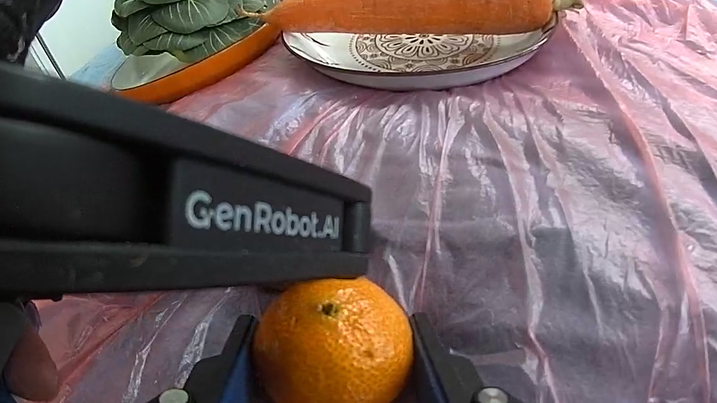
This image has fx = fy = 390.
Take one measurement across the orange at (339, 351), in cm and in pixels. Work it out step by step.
Physical span ≈ 4.4 cm
Endpoints: (253, 355), (412, 349)
Span in pixels = √((412 − 253)² + (355 − 349)²) = 159 px
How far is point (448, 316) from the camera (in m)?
0.112
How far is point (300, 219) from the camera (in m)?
0.060
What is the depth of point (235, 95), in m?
0.225
